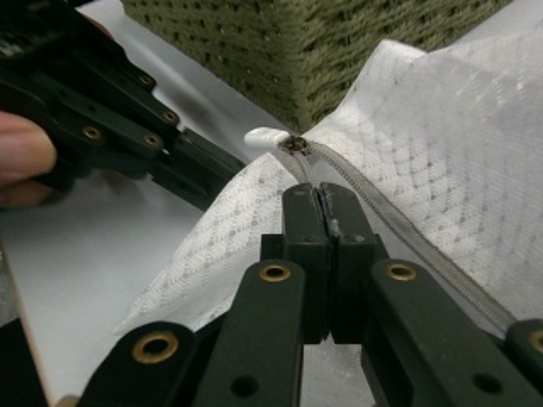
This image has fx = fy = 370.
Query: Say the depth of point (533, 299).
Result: about 0.093 m
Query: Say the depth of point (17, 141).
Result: about 0.122 m
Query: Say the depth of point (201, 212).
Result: about 0.183 m
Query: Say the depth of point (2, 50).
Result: about 0.123 m
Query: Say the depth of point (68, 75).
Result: about 0.149 m
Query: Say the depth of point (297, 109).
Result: about 0.181 m
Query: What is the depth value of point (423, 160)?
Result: about 0.115 m
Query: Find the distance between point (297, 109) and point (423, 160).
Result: about 0.082 m
